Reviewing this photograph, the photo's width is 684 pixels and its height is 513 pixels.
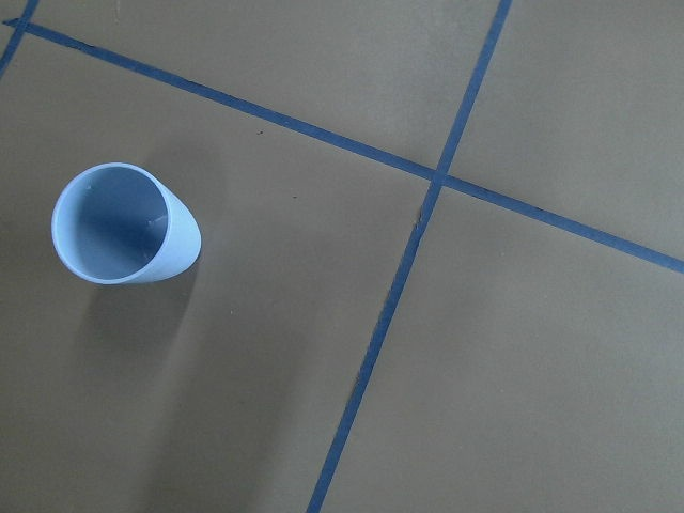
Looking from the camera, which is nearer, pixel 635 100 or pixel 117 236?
pixel 117 236

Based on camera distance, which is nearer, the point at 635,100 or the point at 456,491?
the point at 456,491

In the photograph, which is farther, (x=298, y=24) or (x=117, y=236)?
(x=298, y=24)

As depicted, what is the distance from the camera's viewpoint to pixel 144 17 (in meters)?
0.443

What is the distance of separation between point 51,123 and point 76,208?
0.485 ft

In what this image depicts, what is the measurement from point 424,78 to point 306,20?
11.8 cm

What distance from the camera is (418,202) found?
0.420 meters

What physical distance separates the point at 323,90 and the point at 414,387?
265 mm

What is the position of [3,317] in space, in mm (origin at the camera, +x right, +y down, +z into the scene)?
(-287, 53, 416)

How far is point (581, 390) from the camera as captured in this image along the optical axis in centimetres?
40.2

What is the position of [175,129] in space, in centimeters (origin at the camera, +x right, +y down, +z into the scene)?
(-14.6, -10.9, 43.1)

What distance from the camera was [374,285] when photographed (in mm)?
414

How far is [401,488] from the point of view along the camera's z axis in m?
0.396

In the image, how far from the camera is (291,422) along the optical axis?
40.3 cm

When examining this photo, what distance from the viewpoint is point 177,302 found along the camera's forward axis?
41.5cm

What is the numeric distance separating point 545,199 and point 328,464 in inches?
11.19

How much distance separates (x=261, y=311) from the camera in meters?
0.413

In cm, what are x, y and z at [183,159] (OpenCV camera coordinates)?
(-13.9, -8.2, 42.8)

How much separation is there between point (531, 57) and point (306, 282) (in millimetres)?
278

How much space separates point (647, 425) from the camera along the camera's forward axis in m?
0.398

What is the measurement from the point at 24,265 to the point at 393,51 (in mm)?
369
